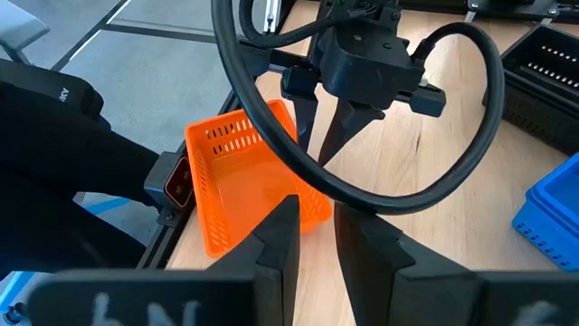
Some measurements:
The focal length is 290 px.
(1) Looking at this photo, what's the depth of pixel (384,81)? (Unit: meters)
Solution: 0.173 m.
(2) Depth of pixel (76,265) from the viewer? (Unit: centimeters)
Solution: 57.8 cm.
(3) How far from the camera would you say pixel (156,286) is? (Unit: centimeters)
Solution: 3.3 cm.
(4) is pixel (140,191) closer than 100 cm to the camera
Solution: Yes.
